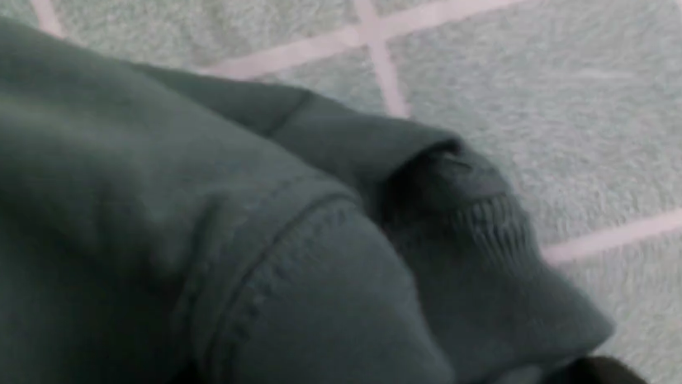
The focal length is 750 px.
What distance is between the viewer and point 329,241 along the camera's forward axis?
0.094 m

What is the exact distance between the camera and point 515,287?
0.108 m

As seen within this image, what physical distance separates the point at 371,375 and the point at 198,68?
0.058m

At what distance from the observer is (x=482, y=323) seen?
0.352 ft

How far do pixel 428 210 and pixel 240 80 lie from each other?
3.7 centimetres

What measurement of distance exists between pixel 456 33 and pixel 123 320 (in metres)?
0.067

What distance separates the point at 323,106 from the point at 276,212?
26 mm

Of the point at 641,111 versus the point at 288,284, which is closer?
the point at 288,284

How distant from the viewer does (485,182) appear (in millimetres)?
108

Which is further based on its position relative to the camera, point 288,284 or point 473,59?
point 473,59

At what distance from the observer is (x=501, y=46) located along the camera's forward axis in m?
0.118

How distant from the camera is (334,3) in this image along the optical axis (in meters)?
0.119

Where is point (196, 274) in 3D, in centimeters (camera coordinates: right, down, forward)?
(-1.8, 1.0, 9.5)

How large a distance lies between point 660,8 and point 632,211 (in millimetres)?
32

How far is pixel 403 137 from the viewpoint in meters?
0.108

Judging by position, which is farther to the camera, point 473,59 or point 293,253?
point 473,59

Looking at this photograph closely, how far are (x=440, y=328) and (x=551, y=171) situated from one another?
0.032 meters

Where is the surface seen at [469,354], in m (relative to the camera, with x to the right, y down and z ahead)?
(0.018, 0.023, 0.106)

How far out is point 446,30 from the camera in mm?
118

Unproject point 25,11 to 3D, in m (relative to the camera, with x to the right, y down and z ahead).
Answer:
(-0.049, -0.028, 0.122)

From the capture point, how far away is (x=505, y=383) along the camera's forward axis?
0.350 ft
